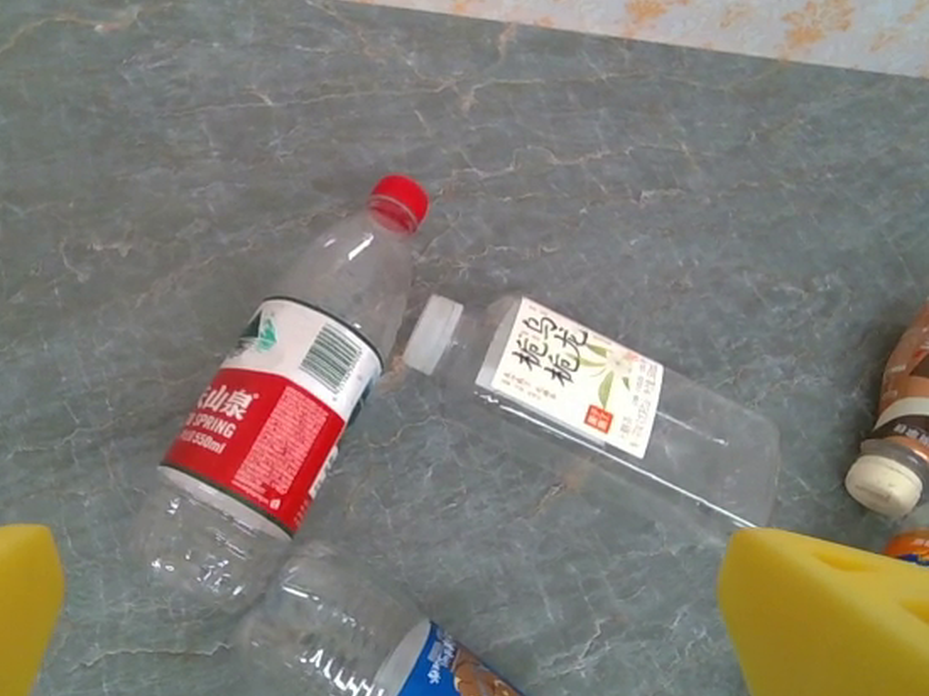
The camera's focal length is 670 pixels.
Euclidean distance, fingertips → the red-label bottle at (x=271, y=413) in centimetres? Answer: 19.1
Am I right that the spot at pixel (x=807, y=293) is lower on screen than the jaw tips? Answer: no
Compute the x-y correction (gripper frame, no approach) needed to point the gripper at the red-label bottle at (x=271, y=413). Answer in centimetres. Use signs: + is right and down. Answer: -4.9, 8.7
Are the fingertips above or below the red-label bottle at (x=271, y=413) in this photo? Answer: below
